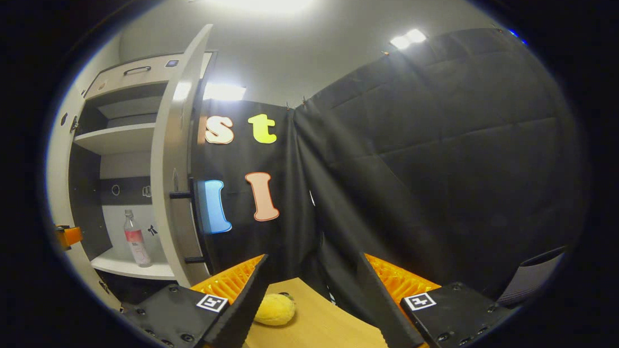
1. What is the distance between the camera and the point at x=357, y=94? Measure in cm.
87.9
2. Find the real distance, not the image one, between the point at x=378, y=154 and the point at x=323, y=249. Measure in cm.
74.6
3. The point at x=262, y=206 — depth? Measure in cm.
98.5
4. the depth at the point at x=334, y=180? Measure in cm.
101.5
